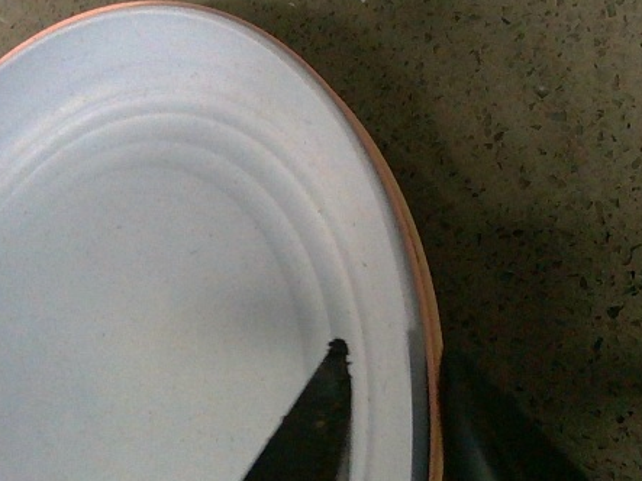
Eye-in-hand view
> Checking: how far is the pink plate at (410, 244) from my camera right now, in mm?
111
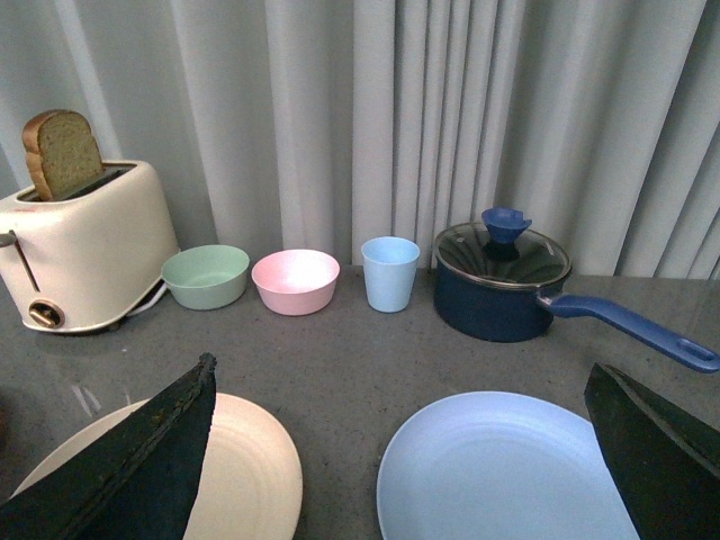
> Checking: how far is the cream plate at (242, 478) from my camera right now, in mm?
365
